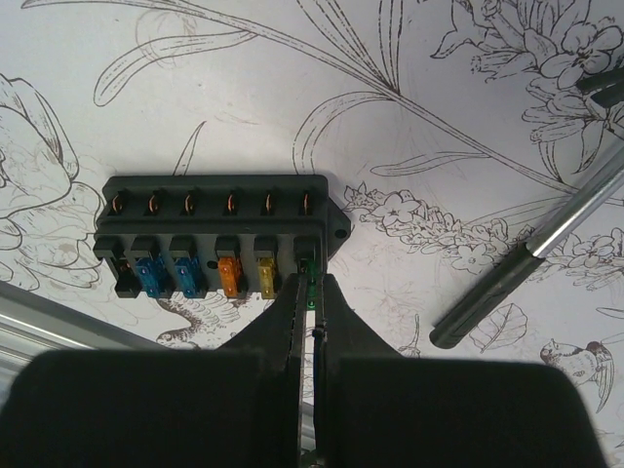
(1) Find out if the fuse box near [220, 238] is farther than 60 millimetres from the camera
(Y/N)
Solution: Y
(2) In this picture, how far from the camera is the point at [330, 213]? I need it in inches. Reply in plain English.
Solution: The point at [330, 213] sits 6.5 inches from the camera.
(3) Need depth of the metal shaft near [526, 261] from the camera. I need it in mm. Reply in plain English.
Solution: The z-distance from the camera to the metal shaft near [526, 261] is 175 millimetres.
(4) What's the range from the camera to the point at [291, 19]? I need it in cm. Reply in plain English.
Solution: The z-distance from the camera to the point at [291, 19] is 12.2 centimetres.
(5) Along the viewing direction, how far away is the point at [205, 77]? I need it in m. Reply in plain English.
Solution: The camera sees the point at [205, 77] at a depth of 0.135 metres.
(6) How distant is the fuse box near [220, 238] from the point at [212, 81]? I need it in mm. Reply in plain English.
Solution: The point at [212, 81] and the fuse box near [220, 238] sit about 57 millimetres from each other.
